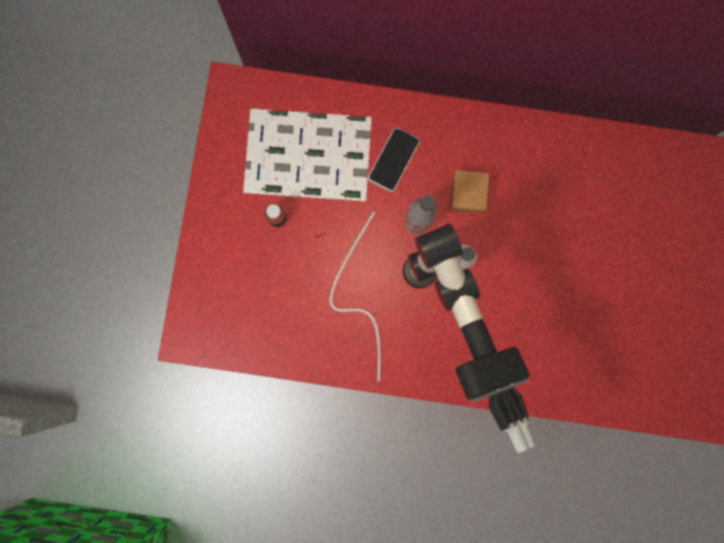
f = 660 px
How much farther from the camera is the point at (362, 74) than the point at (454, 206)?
In this image, the point at (362, 74) is behind the point at (454, 206) by roughly 0.41 metres.
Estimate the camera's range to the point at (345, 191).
Measured from the camera, the point at (345, 191) is 1.60 metres away.
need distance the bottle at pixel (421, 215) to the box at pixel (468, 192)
The bottle at pixel (421, 215) and the box at pixel (468, 192) sit about 0.19 metres from each other.
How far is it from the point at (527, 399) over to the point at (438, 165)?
A straight line from the point at (527, 399) to the point at (438, 165) would be 0.60 metres long.
